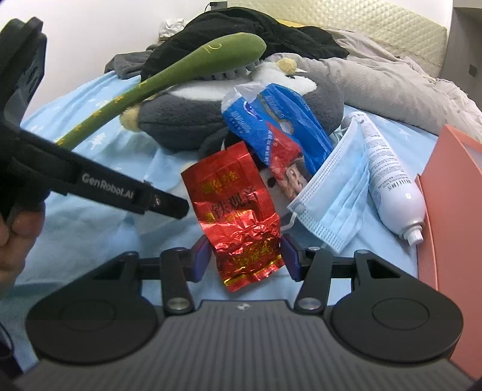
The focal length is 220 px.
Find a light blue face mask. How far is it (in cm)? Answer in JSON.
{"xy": [334, 195], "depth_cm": 19.5}
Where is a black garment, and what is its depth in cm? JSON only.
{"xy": [221, 22], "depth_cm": 43.7}
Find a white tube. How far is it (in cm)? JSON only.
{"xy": [392, 180], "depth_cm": 21.3}
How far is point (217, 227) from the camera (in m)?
0.137
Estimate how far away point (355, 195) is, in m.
0.206
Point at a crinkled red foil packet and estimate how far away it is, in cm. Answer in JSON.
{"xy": [238, 217], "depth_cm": 14.0}
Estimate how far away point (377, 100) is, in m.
0.415
